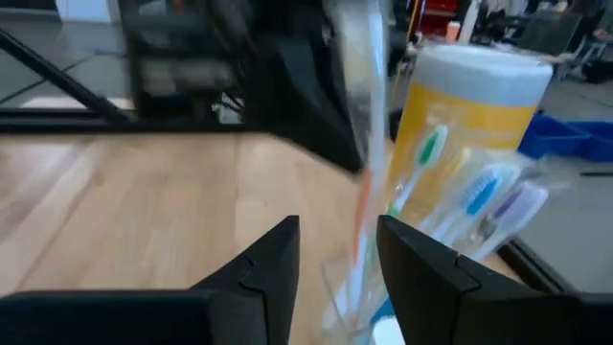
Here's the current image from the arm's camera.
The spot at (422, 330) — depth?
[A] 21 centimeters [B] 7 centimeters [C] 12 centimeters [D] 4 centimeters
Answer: [B]
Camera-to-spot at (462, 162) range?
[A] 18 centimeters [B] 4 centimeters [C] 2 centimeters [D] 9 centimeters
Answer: [A]
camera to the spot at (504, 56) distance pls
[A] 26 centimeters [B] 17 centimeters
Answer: [A]
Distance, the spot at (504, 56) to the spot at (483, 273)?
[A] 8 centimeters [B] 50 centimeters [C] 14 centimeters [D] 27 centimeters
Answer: [D]
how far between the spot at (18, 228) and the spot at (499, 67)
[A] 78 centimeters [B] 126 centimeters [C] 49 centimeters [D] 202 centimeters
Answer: [C]
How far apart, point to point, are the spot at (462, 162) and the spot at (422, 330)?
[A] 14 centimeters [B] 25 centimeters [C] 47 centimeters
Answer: [A]
